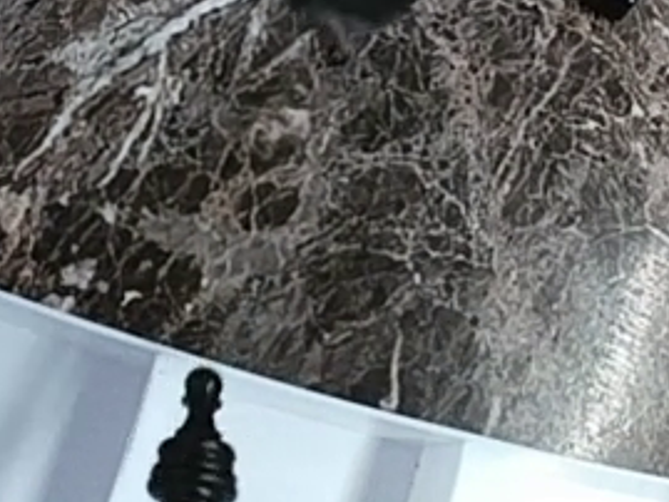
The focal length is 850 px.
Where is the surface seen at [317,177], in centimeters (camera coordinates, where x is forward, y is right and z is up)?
(25.6, -0.5, 2.2)

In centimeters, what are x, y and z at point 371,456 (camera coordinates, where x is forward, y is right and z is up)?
(23.8, 1.1, -5.8)

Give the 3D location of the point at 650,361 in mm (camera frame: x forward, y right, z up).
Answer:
(266, 103, -38)

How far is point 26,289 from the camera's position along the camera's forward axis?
0.230 m

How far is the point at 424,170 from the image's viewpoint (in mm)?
264

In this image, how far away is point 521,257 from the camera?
0.868 feet

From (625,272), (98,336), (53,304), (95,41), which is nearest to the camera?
(98,336)

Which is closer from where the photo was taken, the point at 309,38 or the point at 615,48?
the point at 309,38

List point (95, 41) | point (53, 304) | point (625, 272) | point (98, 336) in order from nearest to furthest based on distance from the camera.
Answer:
point (98, 336)
point (53, 304)
point (95, 41)
point (625, 272)

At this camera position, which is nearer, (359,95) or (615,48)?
(359,95)

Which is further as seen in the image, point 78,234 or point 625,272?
point 625,272

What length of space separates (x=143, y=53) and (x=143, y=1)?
19 millimetres

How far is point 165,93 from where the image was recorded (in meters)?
0.252

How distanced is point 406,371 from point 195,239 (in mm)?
72

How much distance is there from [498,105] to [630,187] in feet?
0.177

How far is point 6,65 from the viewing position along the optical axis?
9.55 inches

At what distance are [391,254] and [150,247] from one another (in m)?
0.071

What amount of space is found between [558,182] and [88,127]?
0.150 metres

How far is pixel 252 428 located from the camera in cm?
23.3

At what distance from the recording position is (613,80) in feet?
0.944

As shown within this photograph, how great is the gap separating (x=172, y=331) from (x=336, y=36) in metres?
0.107

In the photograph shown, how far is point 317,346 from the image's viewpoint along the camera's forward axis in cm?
24.4

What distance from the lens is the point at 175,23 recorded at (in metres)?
0.258
